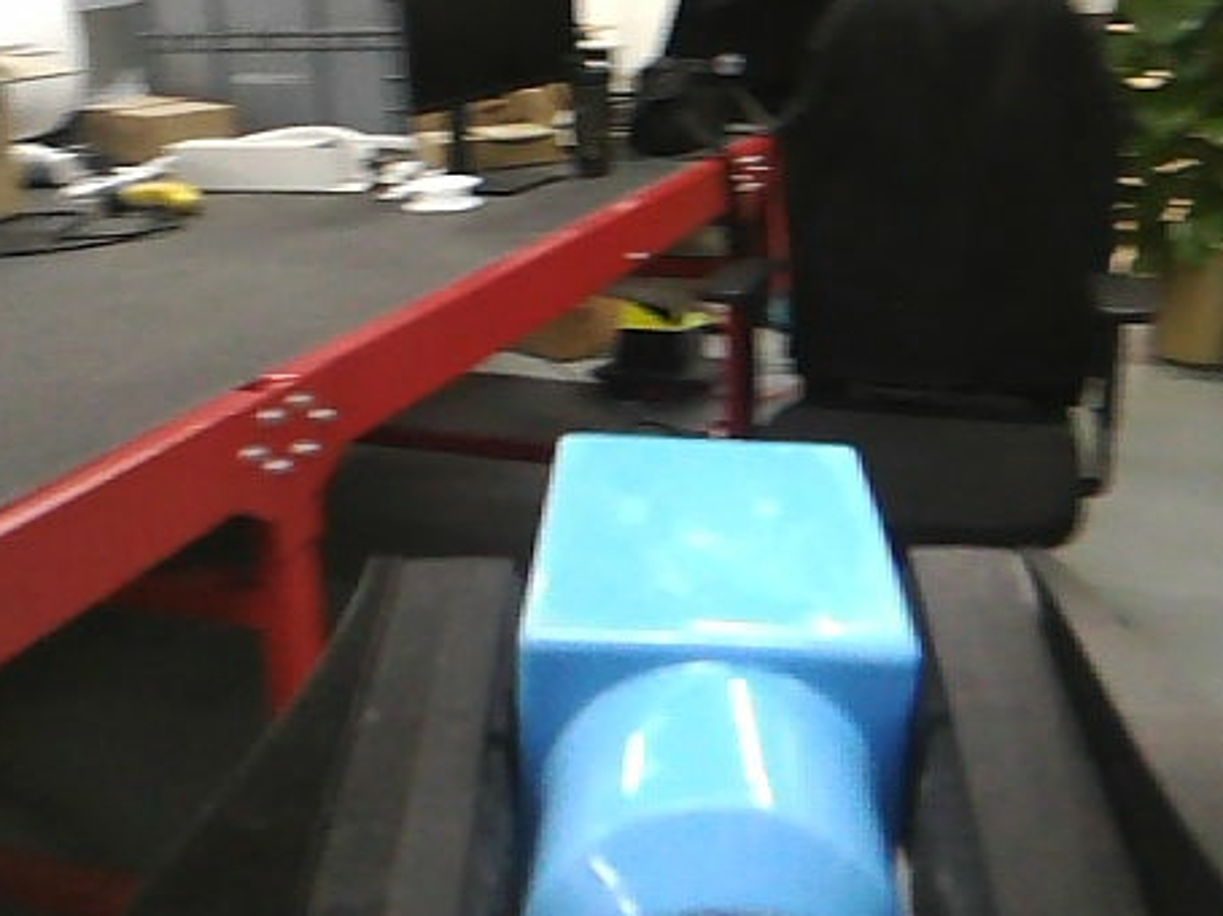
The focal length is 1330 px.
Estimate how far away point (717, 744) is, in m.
0.09
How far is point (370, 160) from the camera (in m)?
2.12
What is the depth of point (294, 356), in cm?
132.4
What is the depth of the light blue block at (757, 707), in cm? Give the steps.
Physical size ≈ 2.9 cm
Edges: (515, 707), (919, 707)
Size in pixels = 919 - 515 = 404 px
Depth = focal length * physical size / size in pixels = 1330 * 2.9 / 404 = 9.5 cm
